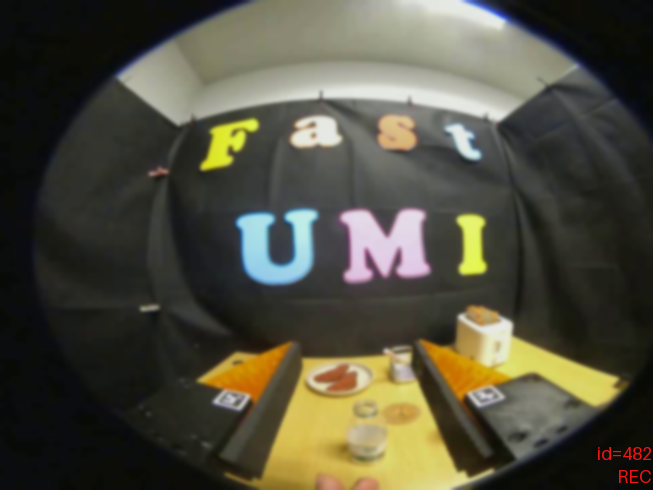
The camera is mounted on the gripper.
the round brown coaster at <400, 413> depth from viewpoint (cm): 32
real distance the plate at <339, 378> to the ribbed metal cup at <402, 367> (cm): 19
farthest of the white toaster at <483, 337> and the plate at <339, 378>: plate
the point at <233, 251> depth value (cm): 80
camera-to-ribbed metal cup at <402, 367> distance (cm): 48
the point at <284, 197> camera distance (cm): 83
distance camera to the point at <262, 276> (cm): 78
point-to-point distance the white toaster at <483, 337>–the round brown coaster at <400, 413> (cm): 32
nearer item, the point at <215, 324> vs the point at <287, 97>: point at <215, 324>
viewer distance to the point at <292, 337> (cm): 75
